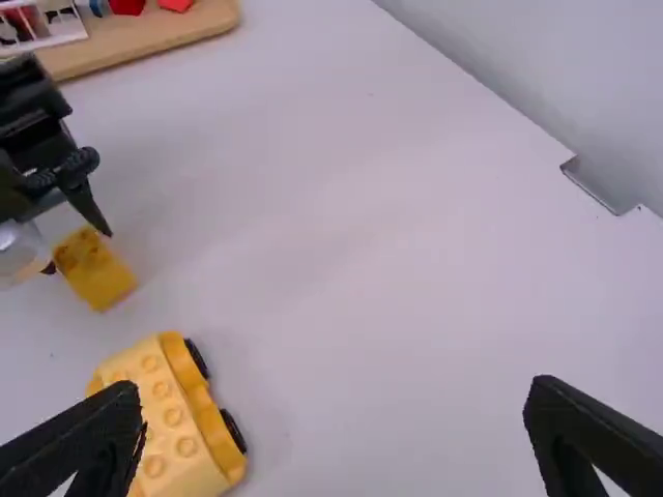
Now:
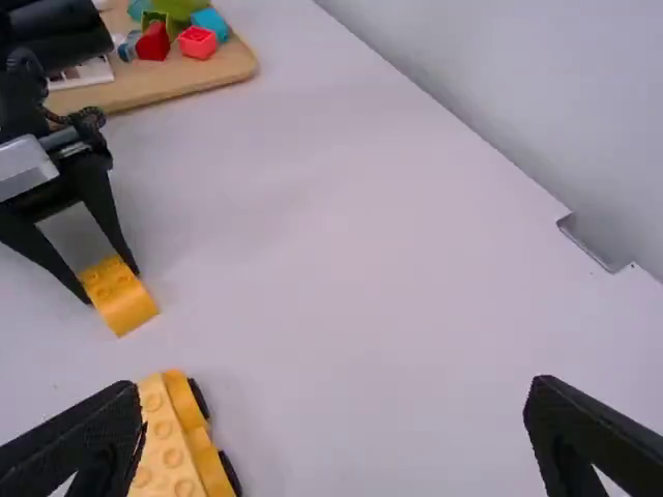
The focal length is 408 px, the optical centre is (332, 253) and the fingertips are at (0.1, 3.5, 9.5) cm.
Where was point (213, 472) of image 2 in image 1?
[216, 430]
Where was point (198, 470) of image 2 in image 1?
[200, 428]
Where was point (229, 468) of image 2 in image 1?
[232, 425]
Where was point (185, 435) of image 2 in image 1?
[185, 394]
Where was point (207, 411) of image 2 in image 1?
[207, 371]
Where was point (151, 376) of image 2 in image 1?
[146, 339]
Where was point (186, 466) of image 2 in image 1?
[188, 424]
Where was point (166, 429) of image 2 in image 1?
[164, 389]
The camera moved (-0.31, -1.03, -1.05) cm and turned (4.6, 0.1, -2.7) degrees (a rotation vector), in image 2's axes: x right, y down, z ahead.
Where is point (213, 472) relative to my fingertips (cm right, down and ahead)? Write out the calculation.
Same point in image 1: (216, 430)
Lens distortion: small
Corrected for the turn = (216, 430) rotated by (-4.6, -0.1, 2.7) degrees = (201, 464)
Disparity in x = 201 - 213 = -12 px
Pixels from centre = 201 - 332 = -131 px
Depth = (focal length * move right - pixels from centre * move ahead) / disparity = (408 * (-0.31) - (-131) * (-1.05)) / (-12) = (-126.48 - 137.55) / (-12) = -264.03 / (-12) = 22.0 cm
Right of the camera ~ -6.5 cm
Down from the camera ~ 12.0 cm
From the fingertips = (right, down, depth) - fingertips = (-6.5, 12.0, 22.0) - (0.1, 3.5, 9.5) = (-6.6, 8.5, 12.5) cm
Would the fingertips close on that exact spot? no
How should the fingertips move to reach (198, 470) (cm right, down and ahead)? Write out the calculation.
Same point in image 1: (200, 428)
Lens distortion: small
Corrected for the turn = (200, 428) rotated by (-4.6, -0.1, 2.7) degrees = (185, 462)
Disparity in x = 185 - 198 = -13 px
Pixels from centre = 185 - 332 = -147 px
Depth = (focal length * move right - pixels from centre * move ahead) / disparity = (408 * (-0.31) - (-147) * (-1.05)) / (-13) = (-126.48 - 154.35) / (-13) = -280.83 / (-13) = 21.6 cm
Right of the camera ~ -7.2 cm
Down from the camera ~ 11.7 cm
From the fingertips = (right, down, depth) - fingertips = (-7.2, 11.7, 21.6) - (0.1, 3.5, 9.5) = (-7.3, 8.2, 12.1) cm
Would the fingertips close on that exact spot? no
